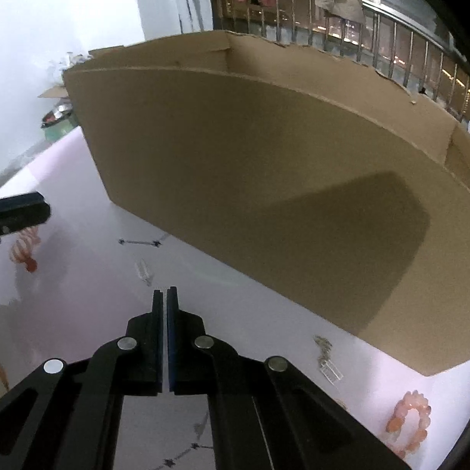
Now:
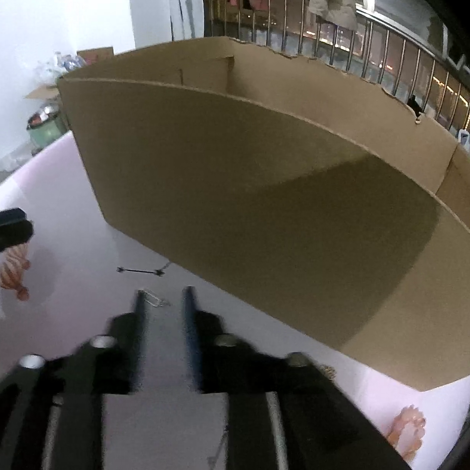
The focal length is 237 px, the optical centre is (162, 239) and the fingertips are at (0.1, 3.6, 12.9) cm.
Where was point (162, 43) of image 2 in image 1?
[164, 37]
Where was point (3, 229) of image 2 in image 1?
[22, 210]
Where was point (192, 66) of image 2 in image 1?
[191, 57]
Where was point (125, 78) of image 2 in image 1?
[127, 66]
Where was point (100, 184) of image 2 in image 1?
[106, 165]
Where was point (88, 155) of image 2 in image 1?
[95, 141]
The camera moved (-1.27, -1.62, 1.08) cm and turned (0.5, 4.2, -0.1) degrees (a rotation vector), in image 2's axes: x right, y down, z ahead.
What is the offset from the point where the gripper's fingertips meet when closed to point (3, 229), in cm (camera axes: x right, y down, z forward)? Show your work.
Match in image 1: (22, 210)
Lens distortion: too large to triangulate
Depth ≈ 13.3 cm
Right of the camera ≈ -10.7 cm
Down from the camera ≈ -0.7 cm
From the fingertips = (right, down, depth) - fingertips = (-10.7, -0.7, 13.3) - (0.1, 3.6, 12.9) = (-10.8, -4.3, 0.4) cm
Would the fingertips close on that exact spot? no
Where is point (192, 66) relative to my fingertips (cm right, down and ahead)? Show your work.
Match in image 1: (191, 57)
Lens distortion: large, but it has little effect on this depth
Without the rotation = (191, 57) rotated by (-0.5, -4.2, 0.1) degrees = (174, 61)
Shift in x = 174 - 192 = -18 px
Pixels from centre = 174 - 162 = 12 px
Depth = (focal length · move right - pixels from centre · move ahead) / shift = (237 · (-1.27) - 12 · 1.08) / (-18) = (-300.99 - 12.96) / (-18) = -313.95 / (-18) = 17.4 cm
Right of the camera ≈ 2.8 cm
Down from the camera ≈ -16.0 cm
From the fingertips = (right, down, depth) - fingertips = (2.8, -16.0, 17.4) - (0.1, 3.6, 12.9) = (2.7, -19.6, 4.5) cm
Would the fingertips close on that exact spot? no
